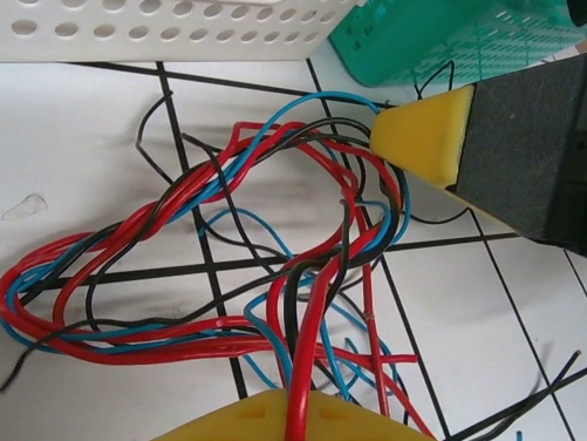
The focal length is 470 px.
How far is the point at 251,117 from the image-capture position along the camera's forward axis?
242 mm

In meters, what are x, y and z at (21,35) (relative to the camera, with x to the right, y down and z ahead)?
(-0.101, -0.068, 0.171)

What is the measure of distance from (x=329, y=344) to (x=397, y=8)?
181 millimetres

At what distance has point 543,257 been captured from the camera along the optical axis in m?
0.34

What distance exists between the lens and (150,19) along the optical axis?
0.627 feet

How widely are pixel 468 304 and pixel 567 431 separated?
0.10 metres

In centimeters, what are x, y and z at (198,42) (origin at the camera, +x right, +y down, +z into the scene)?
(-4.5, -8.3, 22.1)

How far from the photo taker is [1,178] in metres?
0.16

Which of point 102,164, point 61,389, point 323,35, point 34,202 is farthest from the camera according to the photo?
point 323,35

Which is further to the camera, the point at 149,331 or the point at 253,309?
the point at 253,309

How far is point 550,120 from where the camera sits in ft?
0.47

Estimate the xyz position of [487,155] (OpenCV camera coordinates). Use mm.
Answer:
(63, -21, 153)

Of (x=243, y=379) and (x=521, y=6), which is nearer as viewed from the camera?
(x=243, y=379)

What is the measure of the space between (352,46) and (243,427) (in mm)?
264

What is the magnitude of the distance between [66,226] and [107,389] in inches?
2.38

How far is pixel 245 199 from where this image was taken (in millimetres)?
216

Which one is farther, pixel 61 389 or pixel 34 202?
pixel 34 202

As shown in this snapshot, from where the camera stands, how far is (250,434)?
0.231 ft

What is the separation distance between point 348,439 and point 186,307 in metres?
0.12

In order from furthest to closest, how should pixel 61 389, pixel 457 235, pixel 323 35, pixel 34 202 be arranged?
pixel 457 235
pixel 323 35
pixel 34 202
pixel 61 389

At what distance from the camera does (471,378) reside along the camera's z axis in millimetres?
243

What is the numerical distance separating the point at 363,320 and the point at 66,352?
0.437 ft

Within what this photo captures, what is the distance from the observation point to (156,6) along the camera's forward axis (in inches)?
7.31
